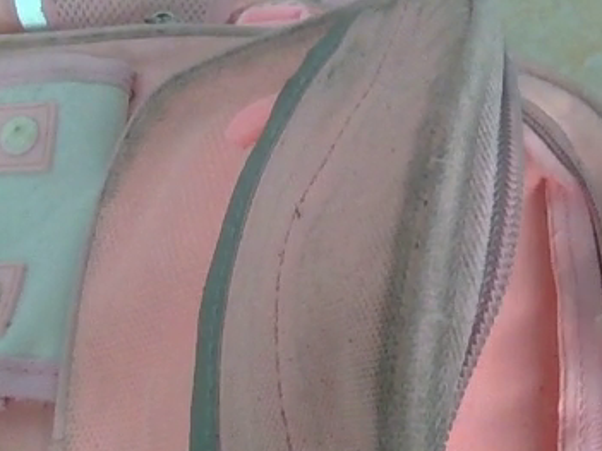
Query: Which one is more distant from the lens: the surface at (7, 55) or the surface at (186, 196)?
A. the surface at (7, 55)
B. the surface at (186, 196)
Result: A. the surface at (7, 55)
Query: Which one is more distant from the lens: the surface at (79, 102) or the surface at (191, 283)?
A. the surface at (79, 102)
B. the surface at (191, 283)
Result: A. the surface at (79, 102)
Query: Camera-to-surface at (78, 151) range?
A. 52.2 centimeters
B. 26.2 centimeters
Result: B. 26.2 centimeters
